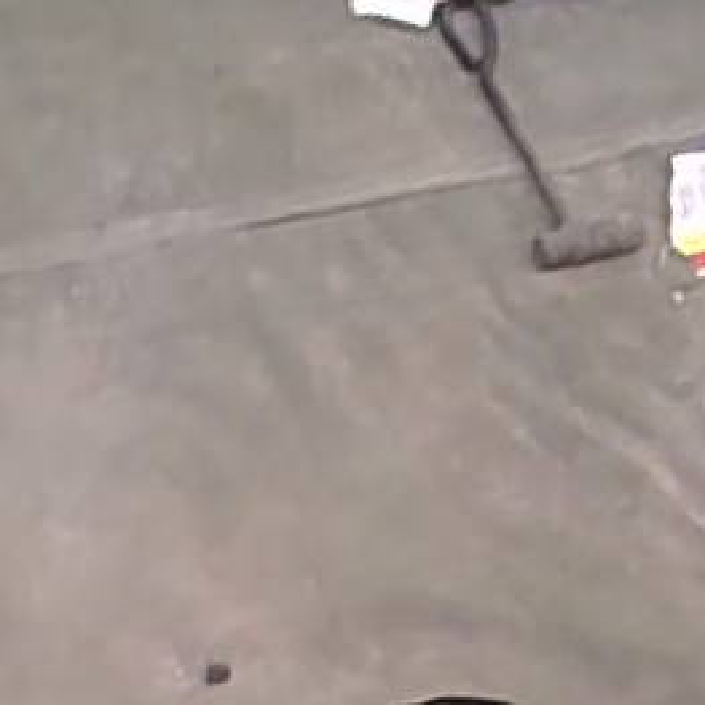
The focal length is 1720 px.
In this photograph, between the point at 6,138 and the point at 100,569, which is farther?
the point at 6,138

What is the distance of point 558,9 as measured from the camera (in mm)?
1189

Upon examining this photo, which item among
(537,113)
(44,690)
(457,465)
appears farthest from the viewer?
(537,113)

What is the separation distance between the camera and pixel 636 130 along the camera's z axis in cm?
116.1

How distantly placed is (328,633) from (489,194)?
34.7 centimetres

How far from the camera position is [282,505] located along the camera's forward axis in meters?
0.973

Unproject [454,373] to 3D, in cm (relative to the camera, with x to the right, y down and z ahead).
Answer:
(6.0, 1.3, 102.3)

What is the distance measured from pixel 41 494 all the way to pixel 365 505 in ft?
0.605

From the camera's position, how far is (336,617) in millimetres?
927

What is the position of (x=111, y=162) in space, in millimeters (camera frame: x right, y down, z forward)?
(-156, -123, 1164)

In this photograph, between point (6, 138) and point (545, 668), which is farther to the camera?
point (6, 138)

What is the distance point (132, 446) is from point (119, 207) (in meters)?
0.204

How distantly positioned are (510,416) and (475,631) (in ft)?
0.489

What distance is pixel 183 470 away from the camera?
0.995m

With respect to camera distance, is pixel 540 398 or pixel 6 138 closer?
pixel 540 398

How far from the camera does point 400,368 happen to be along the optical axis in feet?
3.371

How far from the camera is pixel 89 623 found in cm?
92.8

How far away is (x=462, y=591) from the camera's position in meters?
0.937

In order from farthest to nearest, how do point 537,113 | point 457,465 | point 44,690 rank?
point 537,113 > point 457,465 > point 44,690

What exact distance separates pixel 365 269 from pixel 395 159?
0.104 m

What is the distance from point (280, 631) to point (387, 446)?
13.5 cm

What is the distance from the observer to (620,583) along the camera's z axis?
936mm

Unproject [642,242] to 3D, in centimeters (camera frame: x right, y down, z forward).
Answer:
(18.4, -7.0, 109.8)
